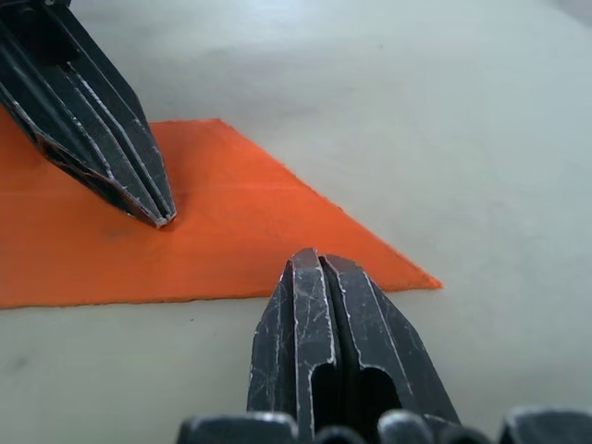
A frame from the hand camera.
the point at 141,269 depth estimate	105 mm.
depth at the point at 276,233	114 mm.
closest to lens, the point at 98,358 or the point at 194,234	The point at 98,358.
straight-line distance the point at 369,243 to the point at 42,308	97 mm.
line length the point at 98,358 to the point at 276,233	59 mm.
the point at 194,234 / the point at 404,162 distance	81 mm.
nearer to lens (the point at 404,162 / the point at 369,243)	The point at 369,243.
